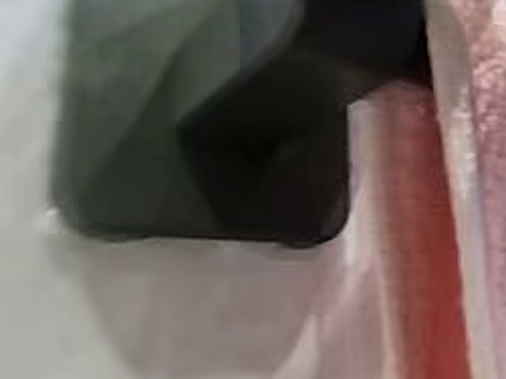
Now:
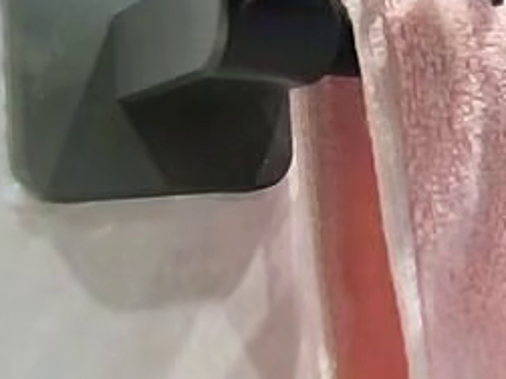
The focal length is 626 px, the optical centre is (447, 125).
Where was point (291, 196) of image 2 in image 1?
[348, 253]
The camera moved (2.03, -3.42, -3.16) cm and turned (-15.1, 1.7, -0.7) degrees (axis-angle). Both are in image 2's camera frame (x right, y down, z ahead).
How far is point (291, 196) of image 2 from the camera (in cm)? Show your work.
Same point in image 1: (348, 253)
Lens distortion: small
Corrected for the turn = (348, 253) rotated by (15.1, -1.7, 0.7) degrees = (330, 85)
Parallax in y = 85 - 196 = -111 px
Pixels from centre = 85 - 125 = -40 px
Depth = (focal length * move down - pixels from centre * move ahead) / parallax = (626 * (-3.42) - (-40) * (-3.16)) / (-111) = (-2140.92 - 126.4) / (-111) = -2267.32 / (-111) = 20.4 cm
